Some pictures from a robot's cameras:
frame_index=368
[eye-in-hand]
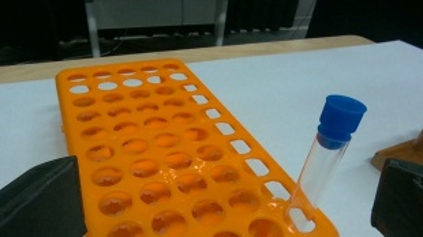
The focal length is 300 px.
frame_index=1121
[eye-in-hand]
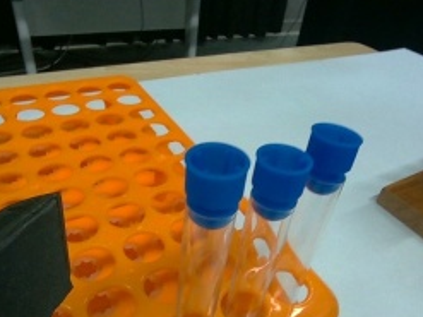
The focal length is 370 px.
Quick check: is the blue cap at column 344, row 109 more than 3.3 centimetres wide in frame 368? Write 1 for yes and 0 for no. 0
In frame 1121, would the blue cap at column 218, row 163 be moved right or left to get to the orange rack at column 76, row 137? Left
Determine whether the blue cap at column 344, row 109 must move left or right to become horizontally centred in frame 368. Left
